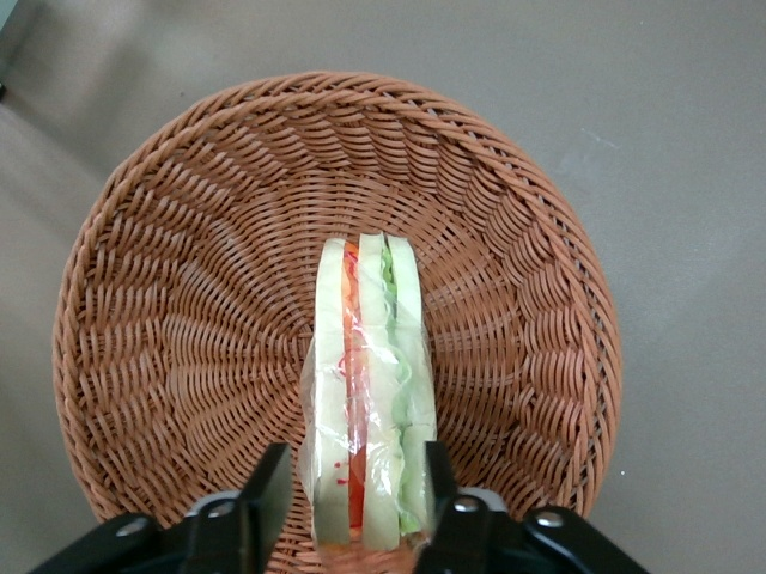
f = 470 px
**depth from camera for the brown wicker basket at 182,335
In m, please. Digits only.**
0.287

